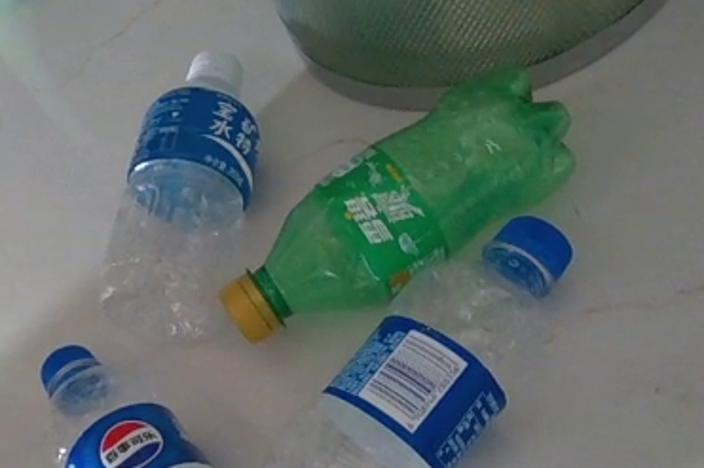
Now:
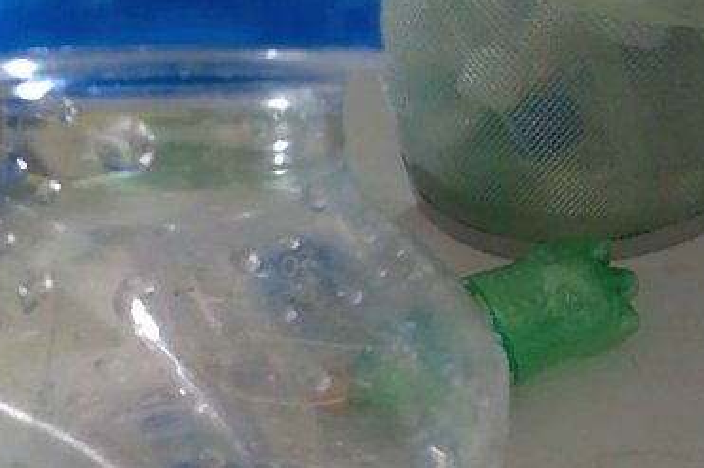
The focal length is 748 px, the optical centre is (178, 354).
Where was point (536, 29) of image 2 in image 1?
out of view
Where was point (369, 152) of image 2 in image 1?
[243, 16]
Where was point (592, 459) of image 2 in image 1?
[544, 328]
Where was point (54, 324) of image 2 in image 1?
out of view
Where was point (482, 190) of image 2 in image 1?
[373, 36]
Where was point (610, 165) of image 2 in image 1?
out of view
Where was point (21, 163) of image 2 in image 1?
out of view
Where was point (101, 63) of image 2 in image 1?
out of view
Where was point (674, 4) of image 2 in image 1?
out of view
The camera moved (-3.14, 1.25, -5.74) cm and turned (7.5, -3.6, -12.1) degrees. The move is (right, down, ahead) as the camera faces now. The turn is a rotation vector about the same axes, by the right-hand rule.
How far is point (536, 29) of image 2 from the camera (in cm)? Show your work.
Same point in image 1: out of view, so can't triangulate
Depth ≈ 31.9 cm
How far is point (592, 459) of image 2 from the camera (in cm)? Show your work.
Same point in image 1: (544, 328)
Lens distortion: small
Without the rotation = (544, 328) rotated by (-7.5, 3.6, 12.1) degrees = (595, 512)
Shift in y = 512 − 459 = 53 px
Pixels from centre = 512 − 354 = 158 px
Depth = (focal length × move down − pixels from centre × move ahead) ÷ shift = (748 × 1.25 − 158 × (-5.74)) ÷ 53 = (935 − (-906.92)) ÷ 53 = 1841.92 ÷ 53 = 34.8 cm
